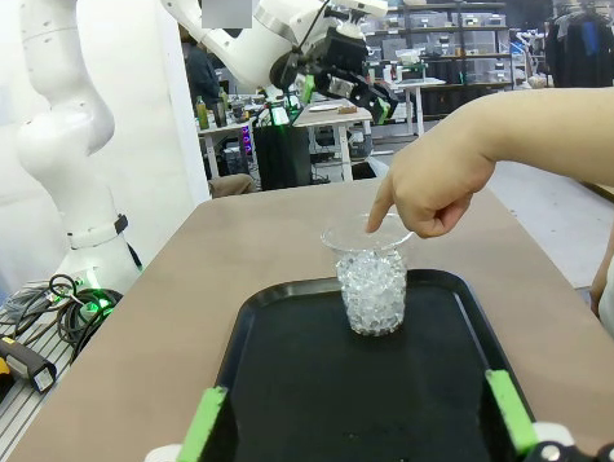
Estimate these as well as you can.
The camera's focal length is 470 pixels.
Say whether point <288, 153> sits closer to the lens than point <401, 51> does. True or false? -> True
What distance is point <538, 346> from the camera at, in m? No need to be exact. Leave out the unit. -> 0.4
What is the depth value of point <583, 263>, in m? No need to be exact. Leave out the unit. -> 2.2
